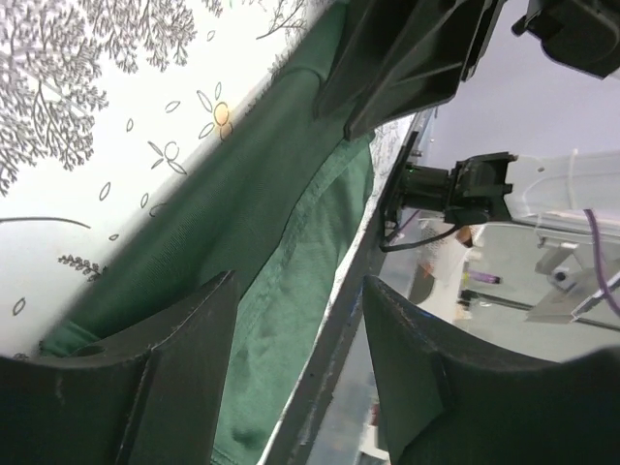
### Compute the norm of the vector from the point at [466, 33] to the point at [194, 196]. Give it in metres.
I'd say 0.177 metres.

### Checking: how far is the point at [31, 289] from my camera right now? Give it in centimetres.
The point at [31, 289] sits about 9.7 centimetres away.

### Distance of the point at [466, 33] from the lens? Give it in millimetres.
Looks like 209 millimetres.

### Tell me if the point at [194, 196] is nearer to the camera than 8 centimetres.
No.

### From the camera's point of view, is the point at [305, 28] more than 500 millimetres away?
No.

